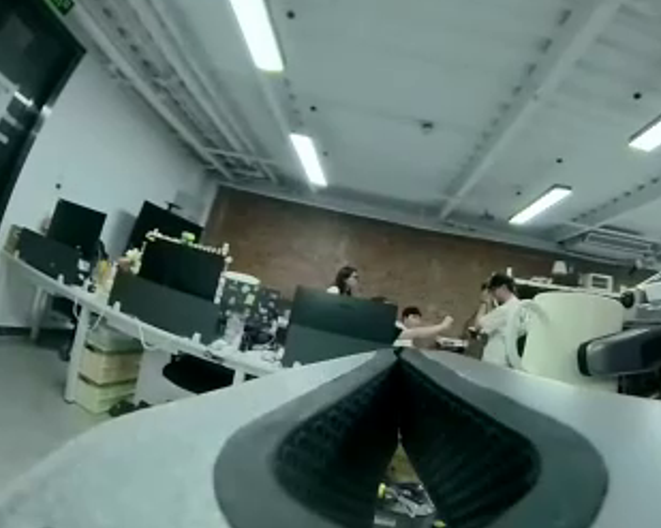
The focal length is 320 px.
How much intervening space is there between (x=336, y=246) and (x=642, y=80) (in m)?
3.897

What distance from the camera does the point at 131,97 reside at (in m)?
3.222

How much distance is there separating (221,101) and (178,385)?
2.533m

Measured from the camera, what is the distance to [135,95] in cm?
327.1

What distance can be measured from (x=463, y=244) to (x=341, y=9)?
3.498m

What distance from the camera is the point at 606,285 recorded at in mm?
3832

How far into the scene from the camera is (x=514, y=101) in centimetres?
200.6

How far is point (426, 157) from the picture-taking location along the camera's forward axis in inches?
132.58

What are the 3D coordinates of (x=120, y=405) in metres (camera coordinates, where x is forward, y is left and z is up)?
(2.276, 1.570, -1.103)

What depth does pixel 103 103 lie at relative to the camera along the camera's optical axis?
2903 millimetres

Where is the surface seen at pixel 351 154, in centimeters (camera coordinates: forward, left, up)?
(382.8, -24.7, 134.2)

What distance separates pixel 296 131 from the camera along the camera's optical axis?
316.9cm

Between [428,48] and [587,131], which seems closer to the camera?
[428,48]

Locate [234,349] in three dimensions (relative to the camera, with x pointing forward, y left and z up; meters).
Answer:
(1.940, 0.566, -0.511)

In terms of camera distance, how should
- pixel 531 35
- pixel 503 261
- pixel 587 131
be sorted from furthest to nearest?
pixel 503 261 → pixel 587 131 → pixel 531 35

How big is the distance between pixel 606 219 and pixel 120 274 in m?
5.112

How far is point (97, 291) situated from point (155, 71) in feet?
7.649

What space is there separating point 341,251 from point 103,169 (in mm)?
3107

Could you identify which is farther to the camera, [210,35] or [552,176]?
[552,176]

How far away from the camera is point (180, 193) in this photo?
463.5cm

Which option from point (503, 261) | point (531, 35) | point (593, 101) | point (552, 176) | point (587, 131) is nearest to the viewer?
point (531, 35)

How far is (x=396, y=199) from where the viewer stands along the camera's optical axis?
14.309 feet

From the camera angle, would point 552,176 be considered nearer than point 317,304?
No
